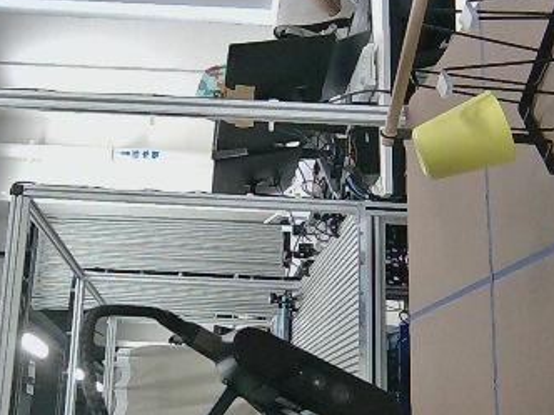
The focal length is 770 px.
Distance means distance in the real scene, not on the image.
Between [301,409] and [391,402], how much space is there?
4.3 centimetres

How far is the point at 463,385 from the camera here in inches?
44.37

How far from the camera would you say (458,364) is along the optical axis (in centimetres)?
115.7

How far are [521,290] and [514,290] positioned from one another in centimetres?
1.7

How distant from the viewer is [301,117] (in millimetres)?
1479

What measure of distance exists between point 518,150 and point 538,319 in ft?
0.691

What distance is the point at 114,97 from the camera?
4.760 feet

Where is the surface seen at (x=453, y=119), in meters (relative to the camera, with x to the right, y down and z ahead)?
(0.173, -0.087, 0.794)

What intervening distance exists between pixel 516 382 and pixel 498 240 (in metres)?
0.186

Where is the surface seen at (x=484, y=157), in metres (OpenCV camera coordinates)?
(0.203, -0.049, 0.789)

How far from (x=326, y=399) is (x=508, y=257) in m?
0.691

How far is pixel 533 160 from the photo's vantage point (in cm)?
92.8

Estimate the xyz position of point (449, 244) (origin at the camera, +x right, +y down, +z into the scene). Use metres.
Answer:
(0.265, 0.057, 1.225)

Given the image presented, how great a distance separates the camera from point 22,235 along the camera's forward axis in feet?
6.724

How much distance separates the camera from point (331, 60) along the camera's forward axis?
239.8 centimetres

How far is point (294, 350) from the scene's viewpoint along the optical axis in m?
0.362

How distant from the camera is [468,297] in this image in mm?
1122
